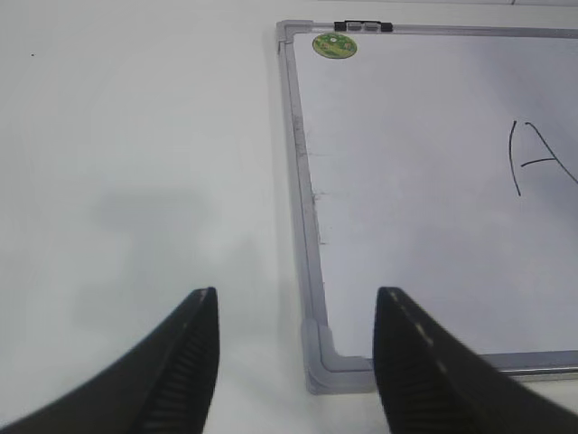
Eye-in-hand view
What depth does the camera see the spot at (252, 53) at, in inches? About 21.1 in.
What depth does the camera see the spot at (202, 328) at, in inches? About 3.9 in.
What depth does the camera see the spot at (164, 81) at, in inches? About 19.4 in.
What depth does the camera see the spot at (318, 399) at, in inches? About 11.7 in.
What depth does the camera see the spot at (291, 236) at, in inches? About 14.8 in.
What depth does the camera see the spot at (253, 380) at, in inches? About 11.9 in.
